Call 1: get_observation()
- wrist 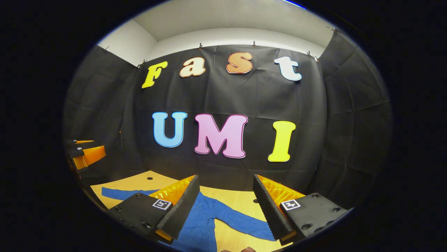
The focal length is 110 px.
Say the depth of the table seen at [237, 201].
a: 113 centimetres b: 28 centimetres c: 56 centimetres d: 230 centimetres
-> c
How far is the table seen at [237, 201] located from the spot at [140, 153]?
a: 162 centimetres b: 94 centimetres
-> b
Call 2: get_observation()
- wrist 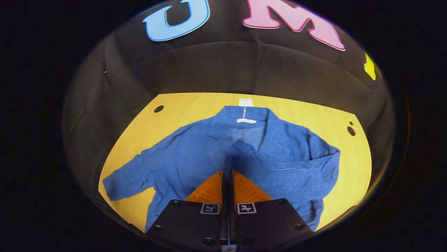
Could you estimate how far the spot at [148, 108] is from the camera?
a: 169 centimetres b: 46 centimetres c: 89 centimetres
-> b
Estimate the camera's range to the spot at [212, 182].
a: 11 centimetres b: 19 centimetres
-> a
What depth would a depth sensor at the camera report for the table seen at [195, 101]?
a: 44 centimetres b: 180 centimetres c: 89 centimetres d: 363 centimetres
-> a
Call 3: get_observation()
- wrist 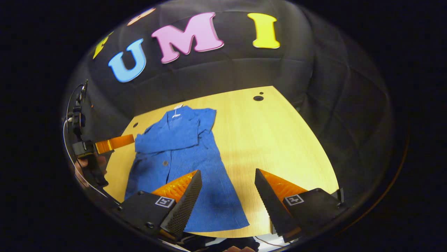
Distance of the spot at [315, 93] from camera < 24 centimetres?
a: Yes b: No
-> b
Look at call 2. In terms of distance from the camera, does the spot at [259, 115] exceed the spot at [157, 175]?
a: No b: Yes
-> b
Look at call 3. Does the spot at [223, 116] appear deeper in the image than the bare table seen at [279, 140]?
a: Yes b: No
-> a
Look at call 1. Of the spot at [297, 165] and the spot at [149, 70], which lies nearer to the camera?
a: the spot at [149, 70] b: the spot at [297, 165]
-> b
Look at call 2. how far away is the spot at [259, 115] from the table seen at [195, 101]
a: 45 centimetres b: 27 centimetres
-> b
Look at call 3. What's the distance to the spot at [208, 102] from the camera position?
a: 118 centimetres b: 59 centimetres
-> b
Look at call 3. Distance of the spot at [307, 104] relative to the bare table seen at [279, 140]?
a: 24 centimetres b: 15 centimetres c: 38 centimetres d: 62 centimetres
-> d
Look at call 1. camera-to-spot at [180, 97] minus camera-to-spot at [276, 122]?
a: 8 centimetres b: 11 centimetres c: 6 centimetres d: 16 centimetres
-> b
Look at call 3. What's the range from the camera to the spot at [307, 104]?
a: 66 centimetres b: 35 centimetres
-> a
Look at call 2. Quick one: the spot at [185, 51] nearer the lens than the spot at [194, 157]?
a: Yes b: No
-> b
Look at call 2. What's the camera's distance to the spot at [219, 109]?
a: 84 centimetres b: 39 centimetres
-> b
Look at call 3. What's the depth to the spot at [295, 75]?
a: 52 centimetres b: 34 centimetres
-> a
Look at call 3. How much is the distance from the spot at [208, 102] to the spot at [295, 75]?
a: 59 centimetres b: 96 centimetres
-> a
